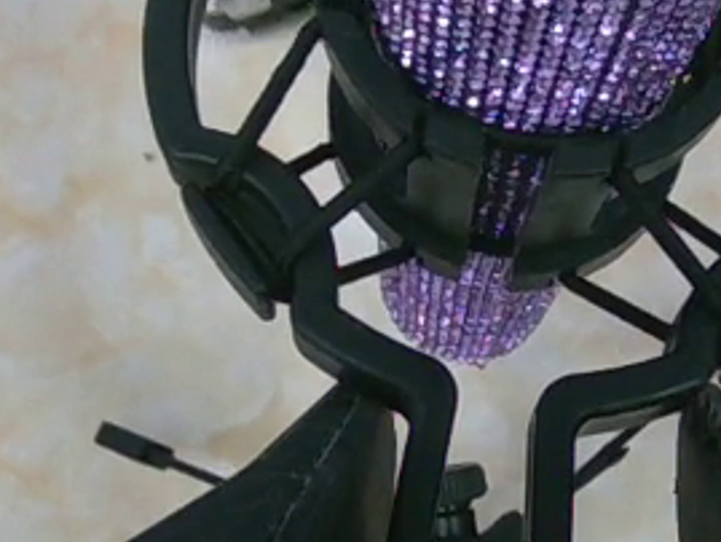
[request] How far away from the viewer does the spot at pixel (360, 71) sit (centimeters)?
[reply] 13.0 cm.
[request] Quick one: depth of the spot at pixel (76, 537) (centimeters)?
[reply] 38.1 cm.
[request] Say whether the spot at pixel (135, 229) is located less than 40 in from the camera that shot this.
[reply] Yep.
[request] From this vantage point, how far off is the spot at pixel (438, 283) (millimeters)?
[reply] 163 mm.
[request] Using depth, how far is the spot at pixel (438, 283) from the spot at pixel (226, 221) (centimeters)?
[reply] 3.8 cm.
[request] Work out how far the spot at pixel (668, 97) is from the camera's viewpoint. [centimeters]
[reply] 12.6 cm.
